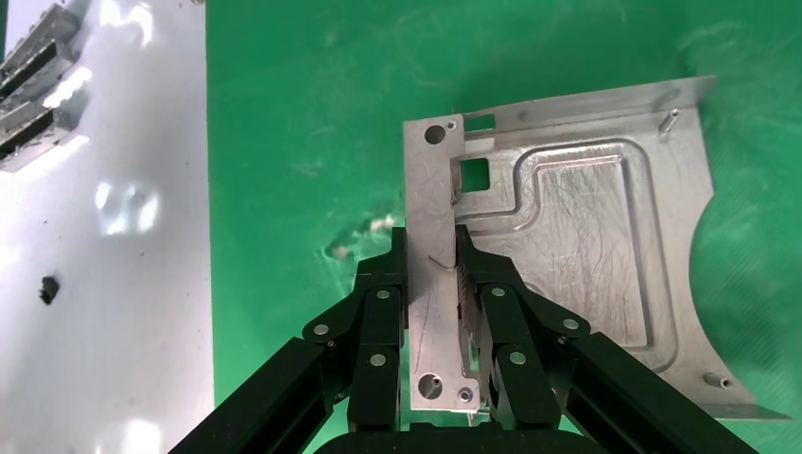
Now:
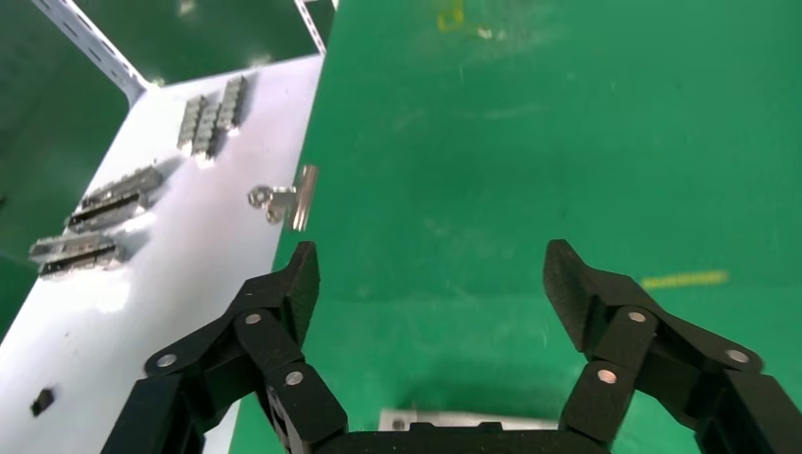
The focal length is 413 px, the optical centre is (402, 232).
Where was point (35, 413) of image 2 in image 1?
[46, 302]
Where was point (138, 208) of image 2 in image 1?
[63, 63]
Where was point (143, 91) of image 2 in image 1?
out of view
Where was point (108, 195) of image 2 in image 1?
[23, 56]
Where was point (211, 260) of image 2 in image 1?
[164, 97]
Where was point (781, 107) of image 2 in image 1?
out of view
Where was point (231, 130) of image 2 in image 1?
out of view
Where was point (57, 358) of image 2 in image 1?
[45, 247]
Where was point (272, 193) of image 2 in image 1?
out of view
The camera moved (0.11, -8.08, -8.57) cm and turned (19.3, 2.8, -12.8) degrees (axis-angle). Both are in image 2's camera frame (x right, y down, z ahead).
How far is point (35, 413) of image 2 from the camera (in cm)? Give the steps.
Same point in image 1: (46, 302)
Lens distortion: small
With the camera's turn undone = (46, 302) rotated by (-19.3, -2.8, 12.8) degrees = (-50, 366)
Disparity in x = -50 - 35 = -85 px
Pixels from centre = -50 - 402 = -452 px
Depth = (focal length · move right - pixels from centre · move ahead) / disparity = (413 · 0.11 - (-452) · (-8.57)) / (-85) = (45.43 - 3873.64) / (-85) = -3828.21 / (-85) = 45.0 cm
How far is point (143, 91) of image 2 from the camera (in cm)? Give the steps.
Same point in image 1: out of view, so can't triangulate
Depth by eye ≈ 81.3 cm
